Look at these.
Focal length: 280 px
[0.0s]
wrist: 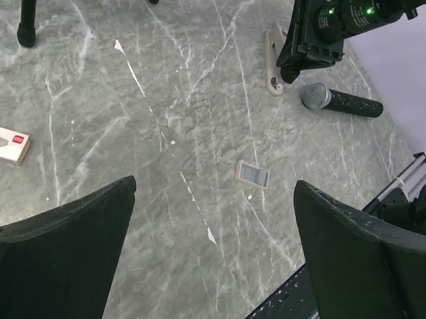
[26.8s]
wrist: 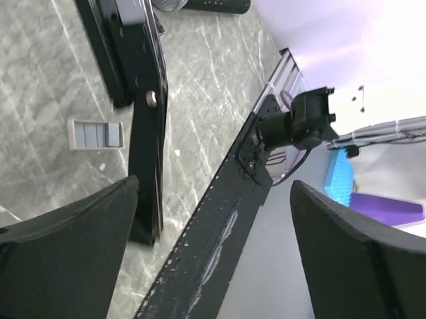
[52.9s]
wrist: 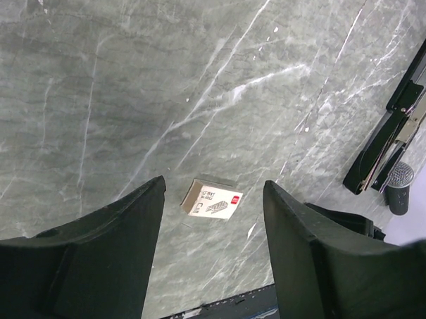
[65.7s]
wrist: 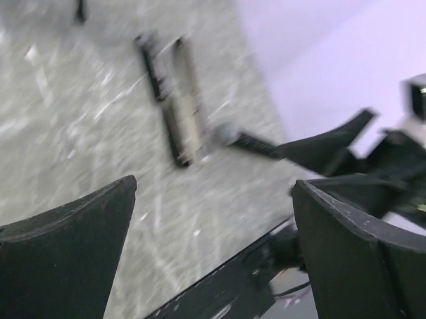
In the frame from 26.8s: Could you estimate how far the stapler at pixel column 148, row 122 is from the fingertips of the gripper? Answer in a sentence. The distance separating the stapler at pixel column 148, row 122 from the fingertips is 57 millimeters.
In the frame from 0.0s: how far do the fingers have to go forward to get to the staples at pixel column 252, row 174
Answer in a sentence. Looking down the gripper's axis, the fingertips are behind the staples at pixel column 252, row 174 by 166 millimeters.
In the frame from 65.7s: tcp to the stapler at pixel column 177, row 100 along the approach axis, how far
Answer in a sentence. Only counting the approach direction, the stapler at pixel column 177, row 100 is forward of the fingertip plane by 362 millimeters.
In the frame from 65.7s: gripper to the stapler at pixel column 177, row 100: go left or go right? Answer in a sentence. In the photo, the stapler at pixel column 177, row 100 is found to the left of the gripper.
